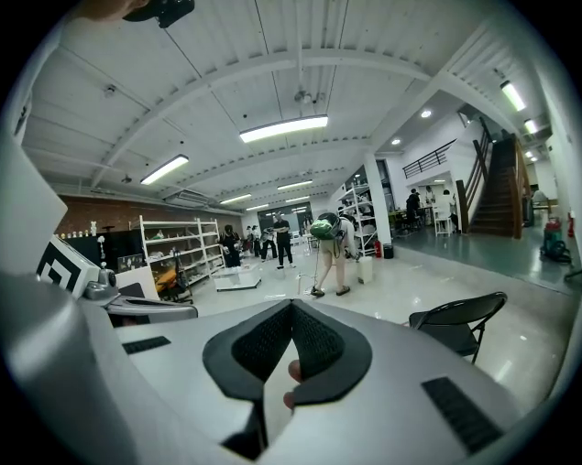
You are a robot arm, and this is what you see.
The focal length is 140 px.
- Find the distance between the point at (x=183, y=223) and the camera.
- 3447 millimeters
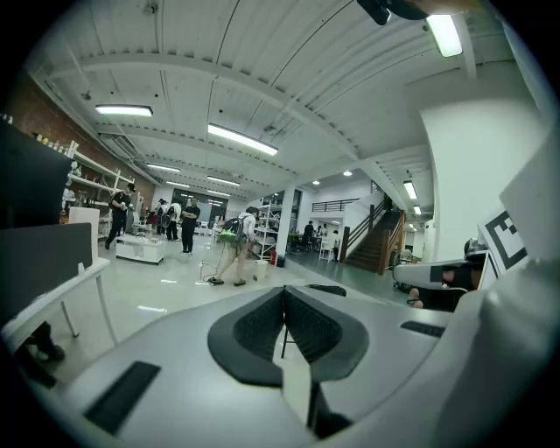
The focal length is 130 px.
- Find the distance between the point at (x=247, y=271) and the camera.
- 3057 millimeters
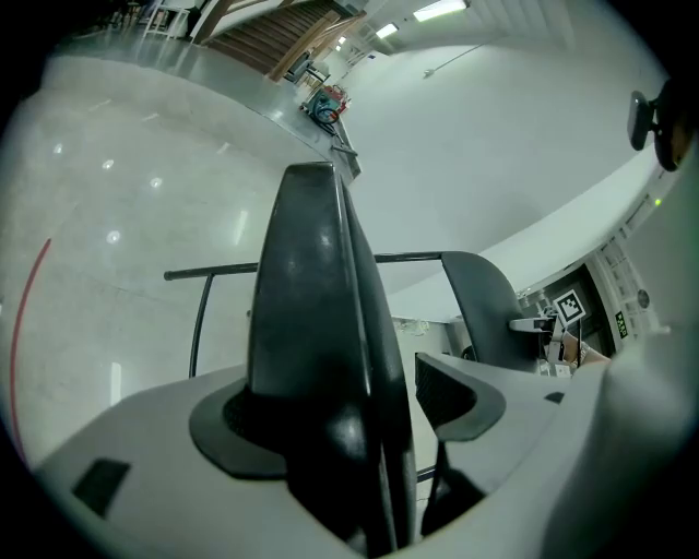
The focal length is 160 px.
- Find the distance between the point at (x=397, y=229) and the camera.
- 837 millimeters
